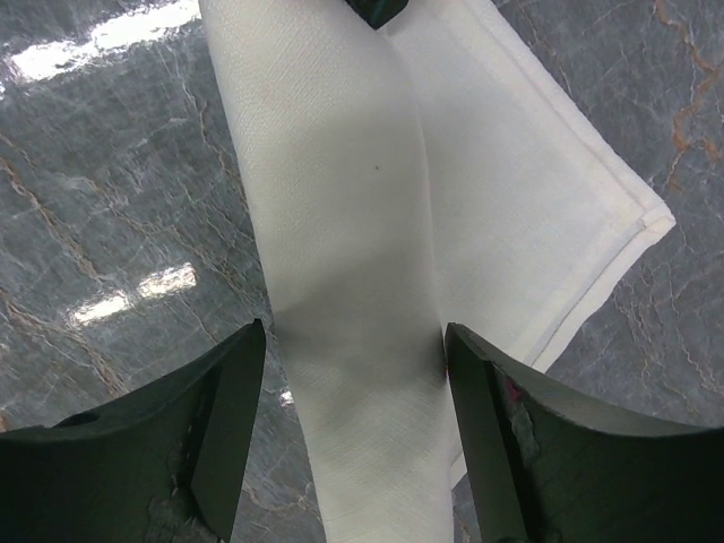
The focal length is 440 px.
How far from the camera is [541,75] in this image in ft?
0.51

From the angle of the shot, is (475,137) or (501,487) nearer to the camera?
(501,487)

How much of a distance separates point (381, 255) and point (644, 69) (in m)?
0.12

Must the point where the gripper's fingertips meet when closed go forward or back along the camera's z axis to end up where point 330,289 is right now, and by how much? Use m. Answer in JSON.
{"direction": "back", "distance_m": 0.018}

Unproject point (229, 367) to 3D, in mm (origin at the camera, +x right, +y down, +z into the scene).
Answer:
(-33, 23, 110)

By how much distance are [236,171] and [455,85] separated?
0.08 metres

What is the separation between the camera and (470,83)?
0.15 m

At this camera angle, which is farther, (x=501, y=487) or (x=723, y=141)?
(x=723, y=141)

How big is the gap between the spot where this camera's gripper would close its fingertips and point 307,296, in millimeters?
26

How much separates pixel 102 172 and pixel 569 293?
0.597 feet

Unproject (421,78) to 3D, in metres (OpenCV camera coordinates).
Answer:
(0.021, -0.065, 0.147)

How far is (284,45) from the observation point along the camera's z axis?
11.0 cm

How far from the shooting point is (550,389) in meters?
0.09

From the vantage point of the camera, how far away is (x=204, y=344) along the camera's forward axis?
0.16m

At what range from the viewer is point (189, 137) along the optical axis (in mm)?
140

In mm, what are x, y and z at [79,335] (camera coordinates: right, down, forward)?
(-99, 22, 154)

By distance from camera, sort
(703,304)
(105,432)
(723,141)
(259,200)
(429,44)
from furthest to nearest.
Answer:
1. (703,304)
2. (723,141)
3. (429,44)
4. (259,200)
5. (105,432)

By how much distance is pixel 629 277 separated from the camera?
19.1 cm

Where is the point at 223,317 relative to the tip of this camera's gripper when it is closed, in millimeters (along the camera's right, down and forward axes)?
(-48, -4, 13)

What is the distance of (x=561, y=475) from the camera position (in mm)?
65

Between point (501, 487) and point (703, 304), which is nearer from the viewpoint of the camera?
point (501, 487)

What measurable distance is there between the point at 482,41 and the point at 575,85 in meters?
0.04

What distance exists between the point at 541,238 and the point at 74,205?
0.550 ft

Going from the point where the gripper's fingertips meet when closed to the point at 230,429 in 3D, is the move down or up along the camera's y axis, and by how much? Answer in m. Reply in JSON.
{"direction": "down", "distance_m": 0.018}

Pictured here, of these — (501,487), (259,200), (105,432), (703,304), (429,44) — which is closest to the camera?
(105,432)

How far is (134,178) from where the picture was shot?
14.1 cm

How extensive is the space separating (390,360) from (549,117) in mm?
105
